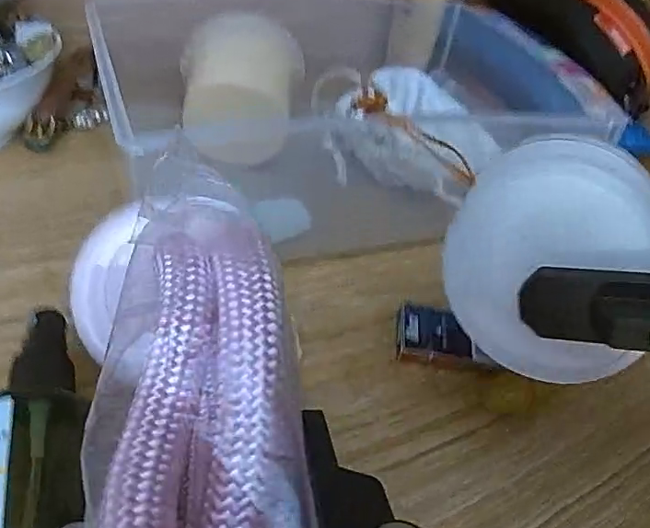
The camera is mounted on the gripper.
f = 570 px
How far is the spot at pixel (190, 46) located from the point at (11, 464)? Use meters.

about 0.237 meters

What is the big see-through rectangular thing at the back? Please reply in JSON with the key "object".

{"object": "clear plastic storage bin"}

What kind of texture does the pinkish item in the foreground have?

It has a shiny braided or woven texture running in lengthwise bands.

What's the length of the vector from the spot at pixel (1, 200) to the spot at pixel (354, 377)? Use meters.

about 0.189 meters

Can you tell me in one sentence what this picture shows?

A wooden surface holds a clear plastic bin with a few items in it, a round whitish lid-like object and a small dark box, while a pinkish woven item in clear plastic fills the foreground.

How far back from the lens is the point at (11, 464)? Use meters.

about 0.116 meters

